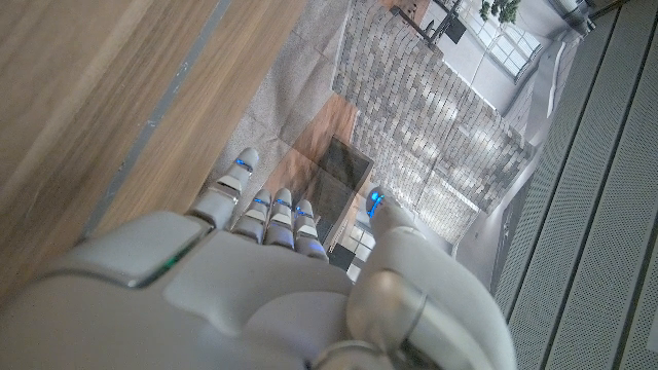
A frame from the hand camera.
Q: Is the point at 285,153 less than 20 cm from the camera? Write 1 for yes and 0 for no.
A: 0
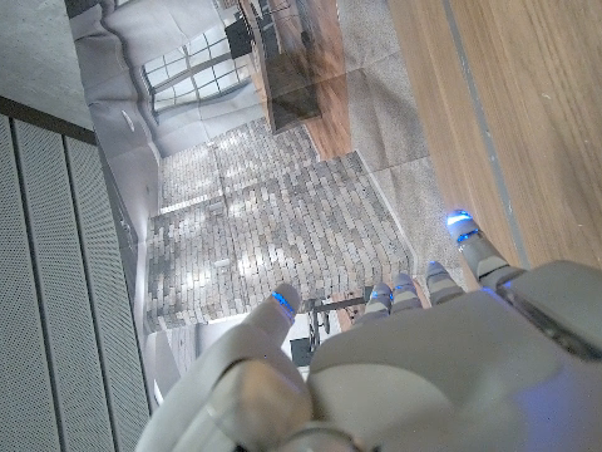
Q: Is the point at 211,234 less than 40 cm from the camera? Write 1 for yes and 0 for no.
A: 0
